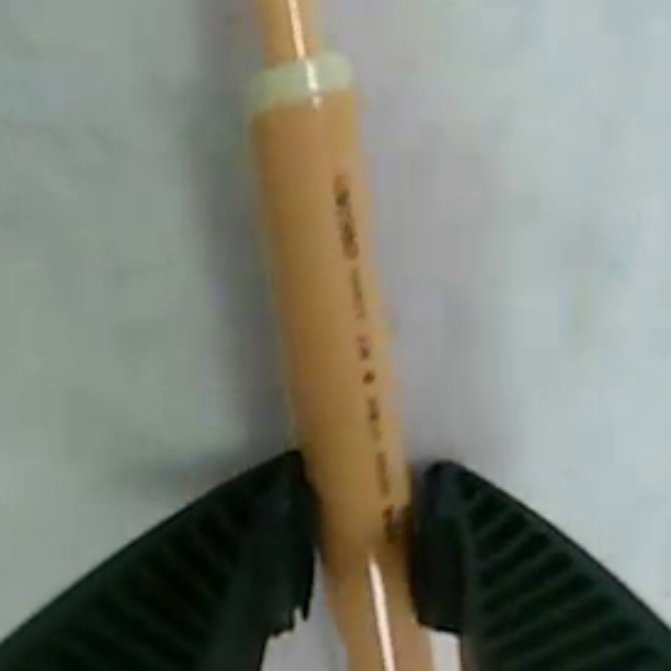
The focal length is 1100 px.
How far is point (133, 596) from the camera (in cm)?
10.2
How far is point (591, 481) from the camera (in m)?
0.131
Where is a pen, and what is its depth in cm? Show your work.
Location: (319, 260)
Endpoints: (295, 432), (397, 418)
Apparent size = √((397 - 295)² + (432 - 418)²) = 103 px
True size ≈ 1.2 cm
Depth = focal length · true size / apparent size = 1100 · 1.2 / 103 = 12.8 cm
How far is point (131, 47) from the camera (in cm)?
11.6
